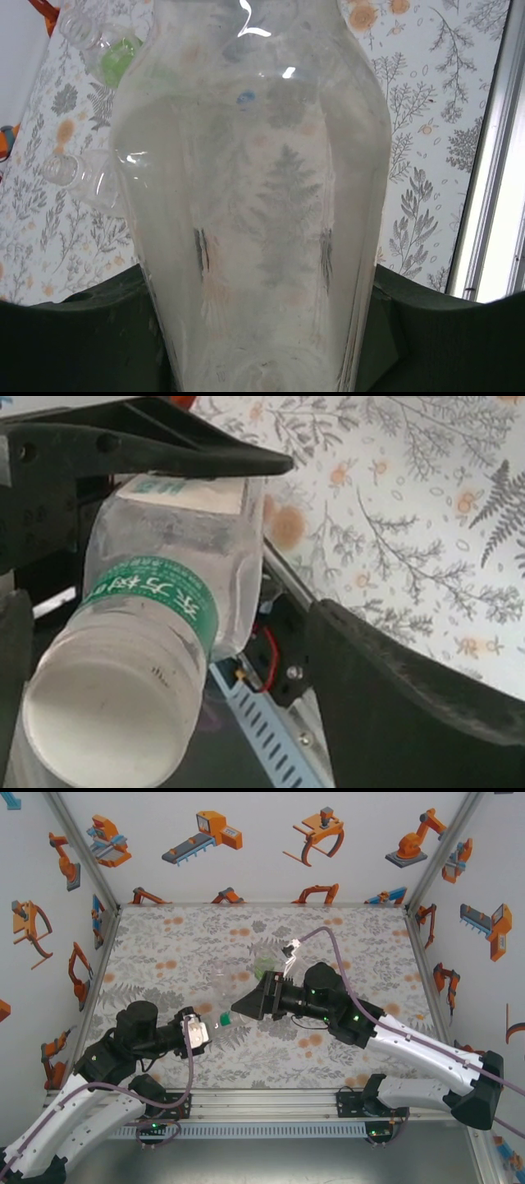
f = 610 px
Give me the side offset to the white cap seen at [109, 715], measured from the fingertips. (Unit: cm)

left: 1.2 cm

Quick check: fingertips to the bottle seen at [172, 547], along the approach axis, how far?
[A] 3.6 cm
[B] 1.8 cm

A

